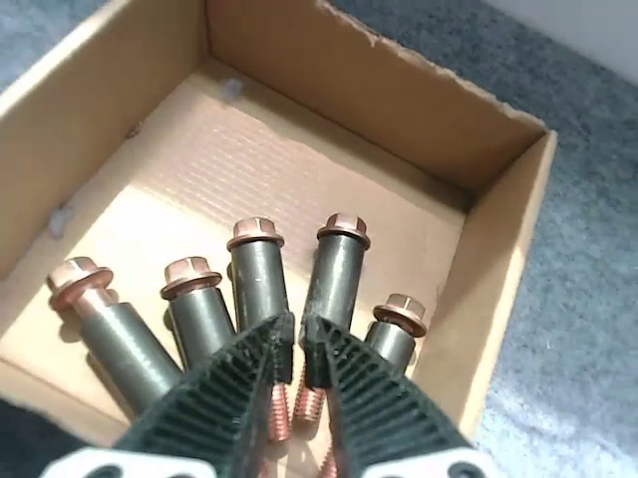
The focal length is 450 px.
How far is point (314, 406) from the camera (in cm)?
14.1
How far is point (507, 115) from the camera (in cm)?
16.8
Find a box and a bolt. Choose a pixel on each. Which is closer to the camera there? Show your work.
Box: at (344, 121), depth ≈ 20.7 cm
Bolt: at (402, 311), depth ≈ 15.7 cm
Comparison: 15.7 < 20.7
Closer to the camera: bolt
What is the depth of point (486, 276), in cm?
14.8
